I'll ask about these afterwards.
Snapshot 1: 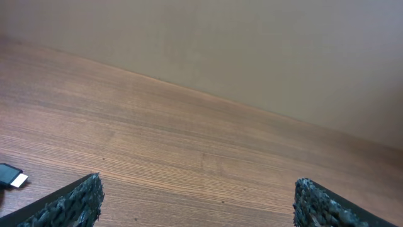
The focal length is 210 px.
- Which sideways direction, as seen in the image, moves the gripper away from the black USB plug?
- Right.
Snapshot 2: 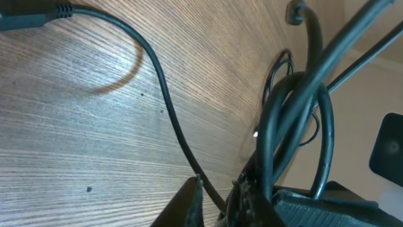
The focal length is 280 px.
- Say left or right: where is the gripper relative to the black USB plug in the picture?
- Right.
